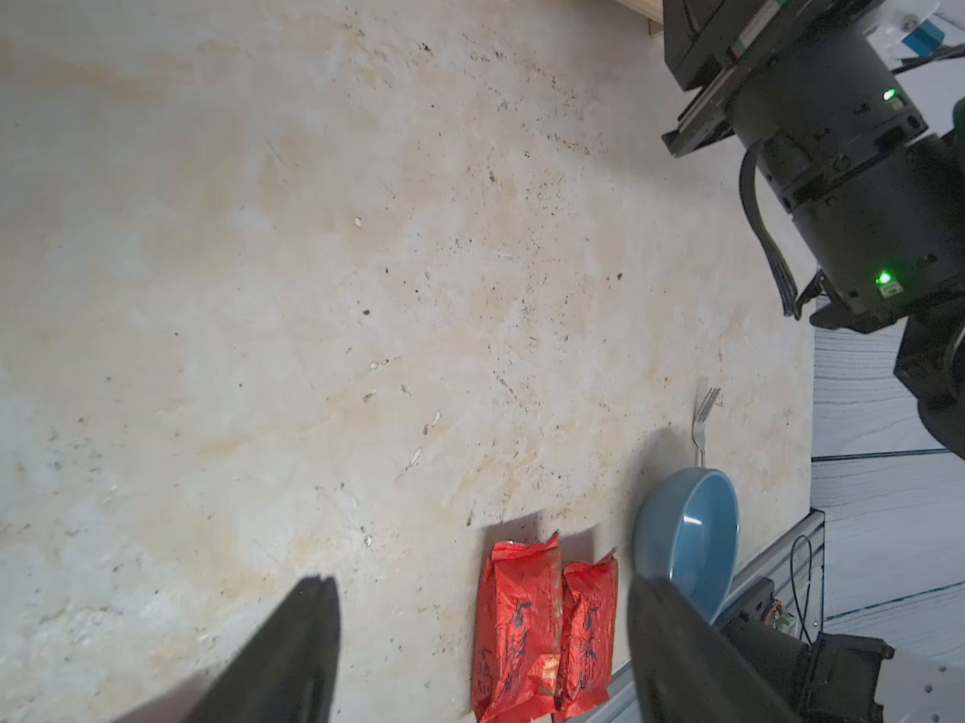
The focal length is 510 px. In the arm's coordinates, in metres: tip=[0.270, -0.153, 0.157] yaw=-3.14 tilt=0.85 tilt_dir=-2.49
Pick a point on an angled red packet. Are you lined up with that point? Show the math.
Angled red packet: pixel (515, 636)
Where the gripper would land, going straight down: (225, 438)
Error right in the picture ≈ 0.147 m
Error up in the picture ≈ -0.123 m
Picture right, in the arm's axes = (cos(yaw), sin(yaw)) = (cos(-3.14), sin(-3.14)) = (-1.000, -0.002)
Picture up, in the arm's axes = (-sin(yaw), cos(yaw)) = (0.002, -1.000)
Move = error right × picture right + error up × picture up = 0.147 × (-1.000, -0.002) + (-0.123) × (0.002, -1.000) = (-0.147, 0.123) m
New position = tip + move = (0.270, -0.153) + (-0.147, 0.123) = (0.123, -0.030) m
Length of the move = √((-0.147)² + 0.123²) = 0.192 m
Lined up (within 0.02 m)? 0.192 ≥ 0.02, so no
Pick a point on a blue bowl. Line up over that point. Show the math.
Blue bowl: pixel (683, 496)
Where the gripper would land, going straight down: (225, 438)
Error right in the picture ≈ 0.303 m
Error up in the picture ≈ -0.082 m
Picture right, in the arm's axes = (cos(yaw), sin(yaw)) = (cos(-3.14), sin(-3.14)) = (-1.000, -0.002)
Picture up, in the arm's axes = (-sin(yaw), cos(yaw)) = (0.002, -1.000)
Move = error right × picture right + error up × picture up = 0.303 × (-1.000, -0.002) + (-0.082) × (0.002, -1.000) = (-0.303, 0.081) m
New position = tip + move = (0.270, -0.153) + (-0.303, 0.081) = (-0.033, -0.072) m
Length of the move = √((-0.303)² + 0.081²) = 0.314 m
Lined up already (within 0.02 m)? 0.314 ≥ 0.02, so no
